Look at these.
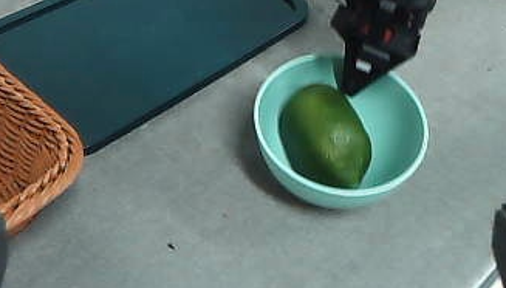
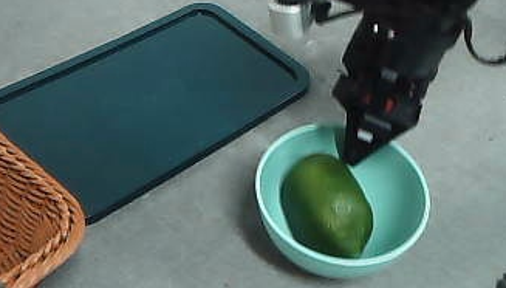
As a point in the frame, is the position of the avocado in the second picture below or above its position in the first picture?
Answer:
below
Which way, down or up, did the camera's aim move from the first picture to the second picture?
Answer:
up
